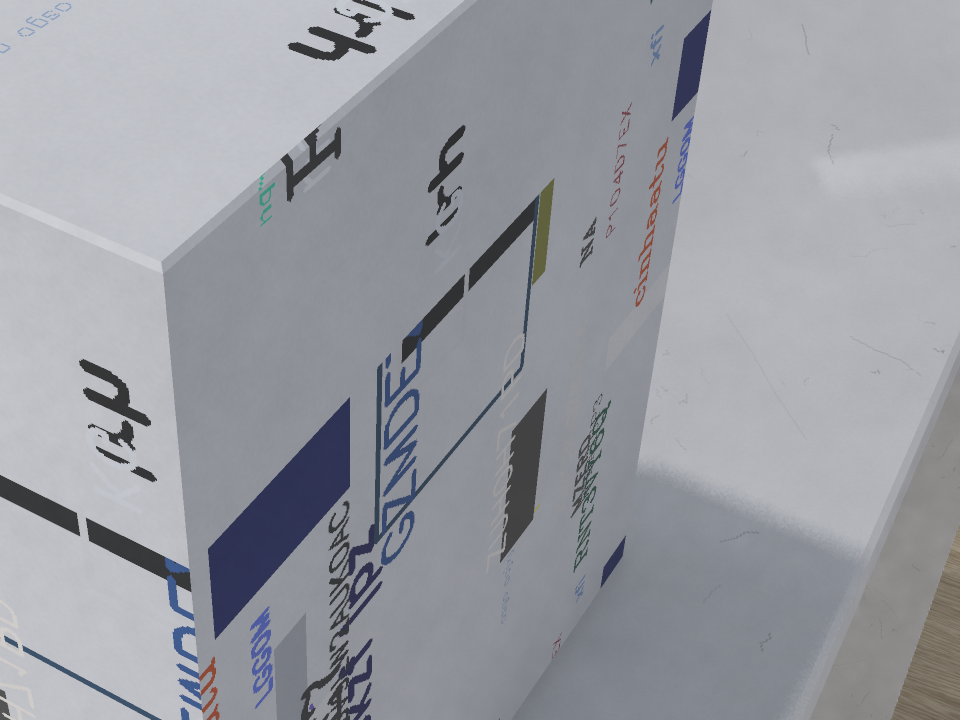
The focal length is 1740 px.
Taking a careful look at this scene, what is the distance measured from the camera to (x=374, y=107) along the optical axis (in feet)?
0.717

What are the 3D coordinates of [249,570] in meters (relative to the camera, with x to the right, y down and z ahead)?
(-0.031, 0.029, 0.237)

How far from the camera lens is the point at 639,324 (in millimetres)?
367

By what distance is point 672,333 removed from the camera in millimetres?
499

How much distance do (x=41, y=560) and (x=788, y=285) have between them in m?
0.322

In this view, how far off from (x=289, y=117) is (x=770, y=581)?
0.838 ft

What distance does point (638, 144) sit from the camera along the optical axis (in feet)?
1.051

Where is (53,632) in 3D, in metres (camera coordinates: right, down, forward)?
(-0.061, 0.039, 0.249)

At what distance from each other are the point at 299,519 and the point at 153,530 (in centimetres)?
3.1

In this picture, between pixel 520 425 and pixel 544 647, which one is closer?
pixel 520 425

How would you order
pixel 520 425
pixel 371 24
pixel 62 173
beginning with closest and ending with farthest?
1. pixel 62 173
2. pixel 371 24
3. pixel 520 425

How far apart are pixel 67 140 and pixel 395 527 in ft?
0.328

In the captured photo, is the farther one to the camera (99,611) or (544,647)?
(544,647)

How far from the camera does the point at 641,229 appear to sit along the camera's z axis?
1.124ft

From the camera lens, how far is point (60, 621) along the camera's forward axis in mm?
246

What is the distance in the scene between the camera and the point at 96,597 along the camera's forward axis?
0.237m

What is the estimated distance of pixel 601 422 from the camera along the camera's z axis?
0.369 metres

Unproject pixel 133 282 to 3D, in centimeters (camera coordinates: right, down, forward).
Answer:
(-3.8, -0.9, 19.2)

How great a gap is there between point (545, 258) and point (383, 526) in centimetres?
5.6

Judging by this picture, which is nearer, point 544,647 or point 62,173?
point 62,173

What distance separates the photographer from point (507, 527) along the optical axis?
1.106ft

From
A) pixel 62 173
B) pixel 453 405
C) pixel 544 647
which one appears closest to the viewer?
pixel 62 173

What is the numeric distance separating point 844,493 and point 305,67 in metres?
0.274
